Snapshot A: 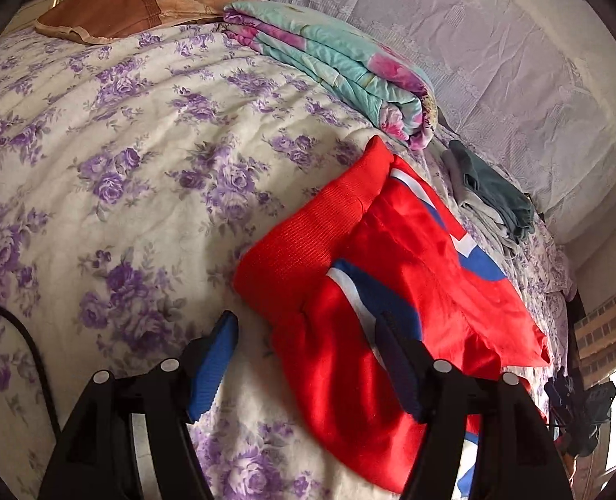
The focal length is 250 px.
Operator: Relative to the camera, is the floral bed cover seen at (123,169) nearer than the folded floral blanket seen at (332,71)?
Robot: Yes
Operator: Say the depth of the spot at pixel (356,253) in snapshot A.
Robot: 0.13 m
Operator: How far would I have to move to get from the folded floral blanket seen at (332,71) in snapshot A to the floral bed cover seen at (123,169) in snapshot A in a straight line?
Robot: 0.36 m
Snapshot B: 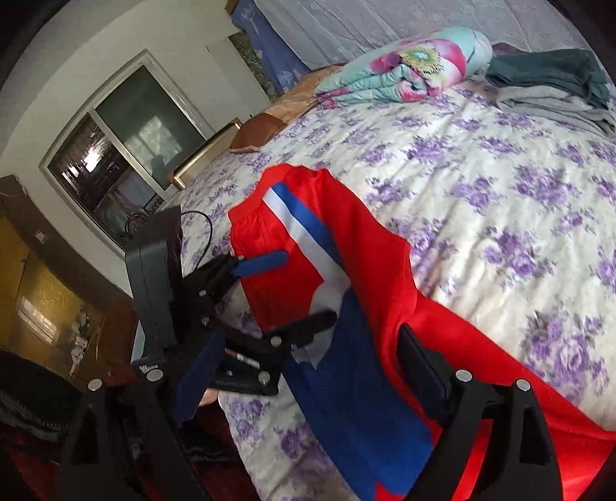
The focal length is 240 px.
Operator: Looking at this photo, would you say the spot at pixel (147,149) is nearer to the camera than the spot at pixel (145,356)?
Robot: No
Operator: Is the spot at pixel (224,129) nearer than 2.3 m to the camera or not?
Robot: Yes
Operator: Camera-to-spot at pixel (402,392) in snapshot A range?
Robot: 0.07 m
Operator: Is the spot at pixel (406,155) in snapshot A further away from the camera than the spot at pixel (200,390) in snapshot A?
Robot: Yes
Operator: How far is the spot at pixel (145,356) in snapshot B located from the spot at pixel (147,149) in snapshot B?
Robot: 1.84 m
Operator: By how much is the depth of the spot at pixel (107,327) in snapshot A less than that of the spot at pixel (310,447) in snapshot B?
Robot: 0.05 m
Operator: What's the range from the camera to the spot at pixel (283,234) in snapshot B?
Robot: 0.26 m
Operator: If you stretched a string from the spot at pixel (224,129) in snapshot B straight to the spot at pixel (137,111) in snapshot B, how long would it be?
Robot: 0.75 m
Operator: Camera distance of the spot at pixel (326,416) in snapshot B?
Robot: 0.12 m
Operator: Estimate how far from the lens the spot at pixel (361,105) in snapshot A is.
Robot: 0.34 m
